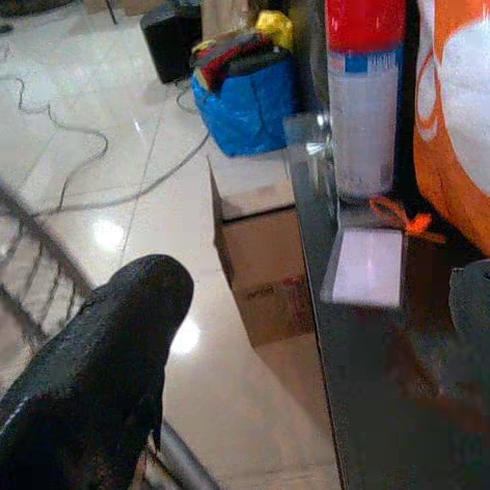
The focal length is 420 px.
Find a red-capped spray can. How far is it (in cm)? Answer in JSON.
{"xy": [363, 28], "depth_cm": 29.2}
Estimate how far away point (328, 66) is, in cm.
33.3
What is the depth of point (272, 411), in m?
0.841
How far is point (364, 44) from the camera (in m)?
0.301
